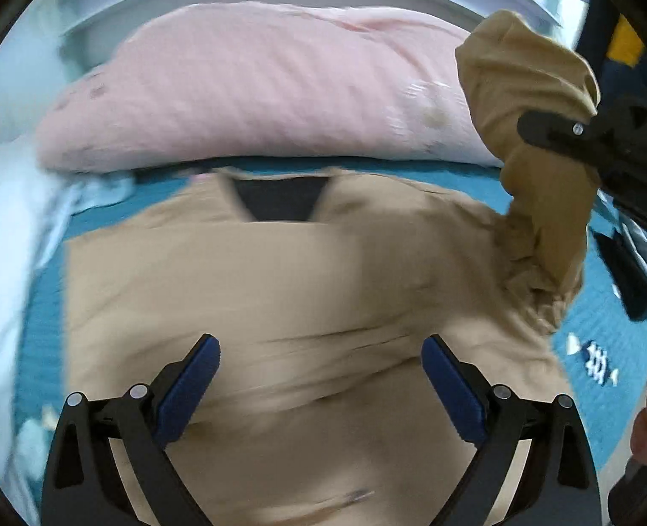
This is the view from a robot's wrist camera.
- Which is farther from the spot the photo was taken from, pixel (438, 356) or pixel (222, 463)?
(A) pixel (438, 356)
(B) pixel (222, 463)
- B
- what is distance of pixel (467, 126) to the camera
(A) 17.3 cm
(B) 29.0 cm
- B
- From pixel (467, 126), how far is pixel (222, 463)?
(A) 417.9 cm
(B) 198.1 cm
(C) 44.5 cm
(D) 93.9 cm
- C
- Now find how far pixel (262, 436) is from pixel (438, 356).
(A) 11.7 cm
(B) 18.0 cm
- A
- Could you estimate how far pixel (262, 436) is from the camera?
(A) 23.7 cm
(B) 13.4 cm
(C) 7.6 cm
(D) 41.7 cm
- B
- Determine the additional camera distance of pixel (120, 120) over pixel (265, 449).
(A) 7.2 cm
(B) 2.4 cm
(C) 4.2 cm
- A
